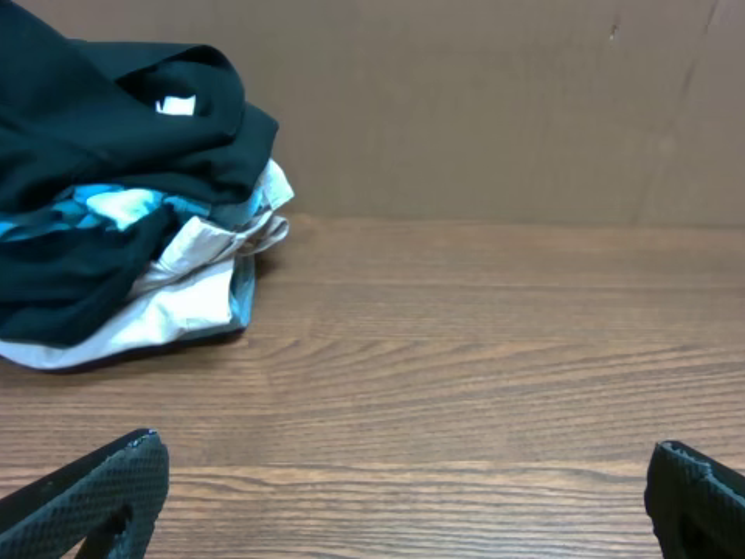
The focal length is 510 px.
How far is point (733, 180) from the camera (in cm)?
62.4
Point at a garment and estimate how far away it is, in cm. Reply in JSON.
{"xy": [42, 123], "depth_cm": 31.4}
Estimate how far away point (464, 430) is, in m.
0.327
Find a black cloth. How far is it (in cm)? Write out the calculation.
Pixel: (42, 286)
Edges: (42, 237), (62, 345)
Apparent size = √((62 - 42)² + (345 - 237)²) = 110 px
Actual size ≈ 7.0 cm
Distance = focal length · actual size / apparent size = 510 · 7.0 / 110 = 32.5 cm
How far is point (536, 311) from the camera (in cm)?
45.8
